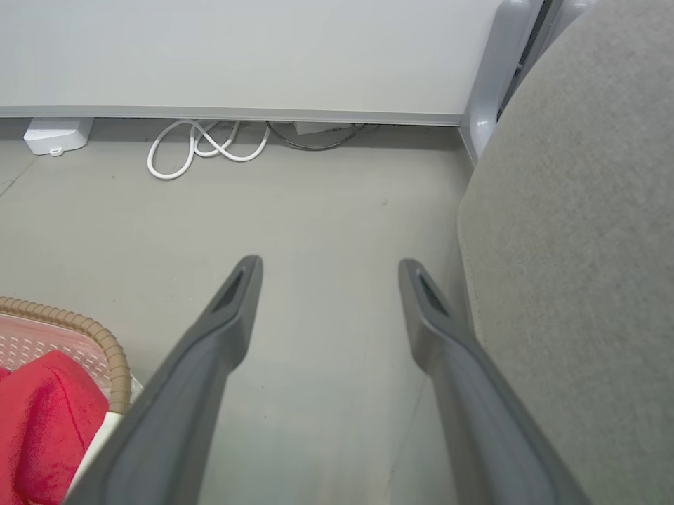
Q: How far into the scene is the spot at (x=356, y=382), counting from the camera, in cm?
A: 36.3cm.
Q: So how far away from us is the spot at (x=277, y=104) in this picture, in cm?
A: 52.2cm.
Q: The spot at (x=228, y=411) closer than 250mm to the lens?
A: No.
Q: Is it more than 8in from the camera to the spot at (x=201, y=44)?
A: Yes.
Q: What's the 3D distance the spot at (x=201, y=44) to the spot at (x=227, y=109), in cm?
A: 9.7cm.
